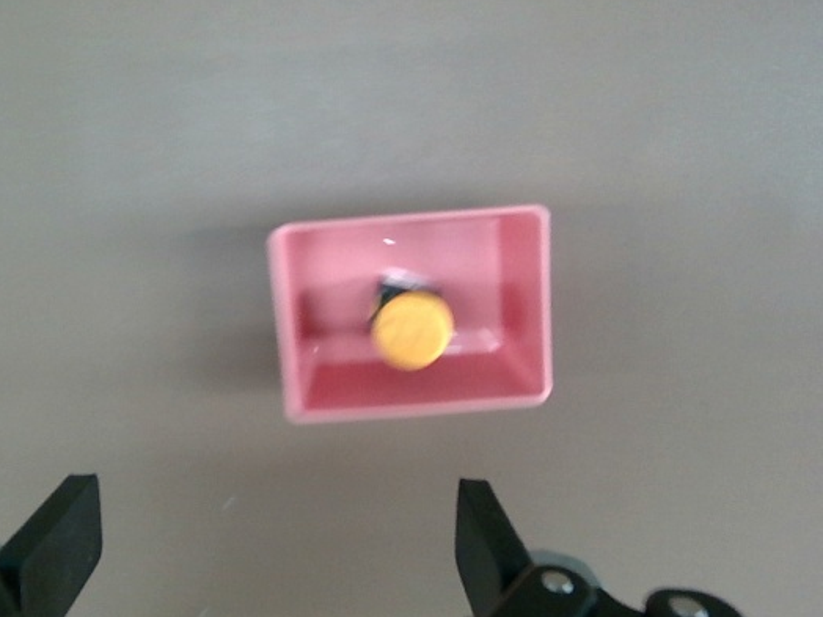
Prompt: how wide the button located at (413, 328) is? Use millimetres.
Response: Maybe 43 millimetres.

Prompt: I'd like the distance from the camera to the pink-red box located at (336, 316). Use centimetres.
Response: 39.6 centimetres or so.

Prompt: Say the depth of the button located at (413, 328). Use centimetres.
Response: The camera is 31.5 centimetres from the button located at (413, 328).

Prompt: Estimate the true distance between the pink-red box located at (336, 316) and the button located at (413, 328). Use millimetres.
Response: Looks like 90 millimetres.

